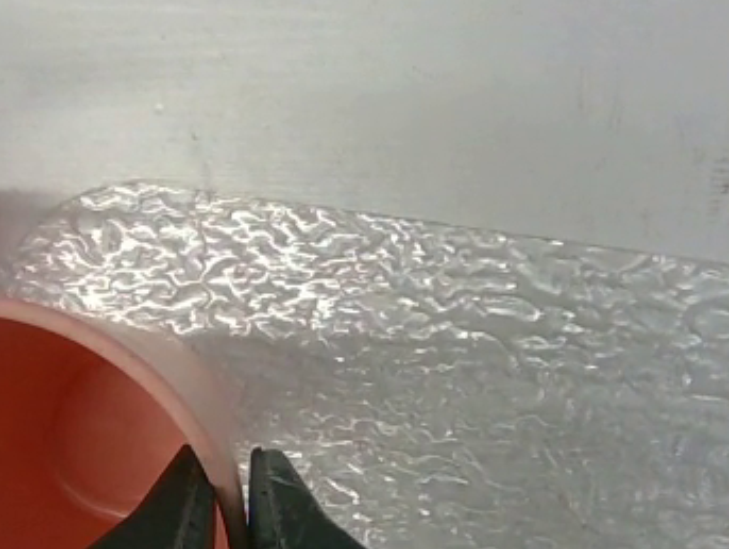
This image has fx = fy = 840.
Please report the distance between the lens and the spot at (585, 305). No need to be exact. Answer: 280 mm
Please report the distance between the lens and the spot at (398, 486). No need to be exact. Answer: 279 mm
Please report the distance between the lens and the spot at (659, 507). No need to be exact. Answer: 276 mm
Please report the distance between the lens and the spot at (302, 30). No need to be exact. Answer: 288 mm
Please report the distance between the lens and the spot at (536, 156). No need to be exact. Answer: 284 mm
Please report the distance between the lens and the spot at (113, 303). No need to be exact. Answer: 284 mm
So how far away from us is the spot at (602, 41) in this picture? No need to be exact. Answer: 285 mm
